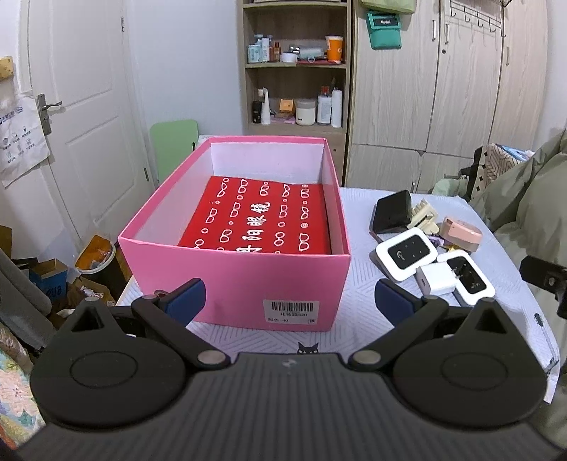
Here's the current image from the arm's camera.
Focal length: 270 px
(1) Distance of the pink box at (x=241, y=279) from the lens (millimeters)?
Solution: around 203 mm
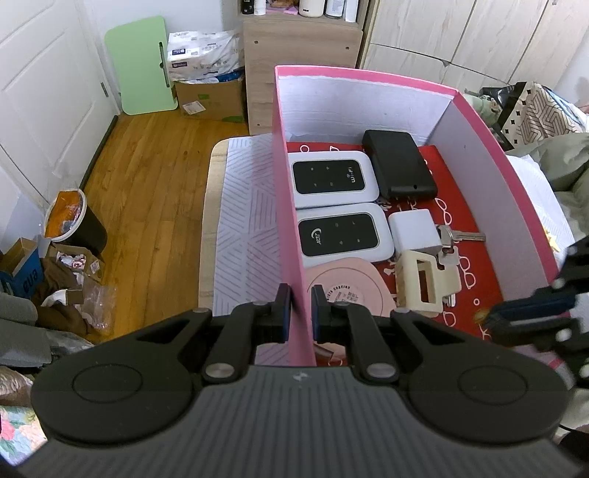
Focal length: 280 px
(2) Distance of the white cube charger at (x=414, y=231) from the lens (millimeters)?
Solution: around 225 mm
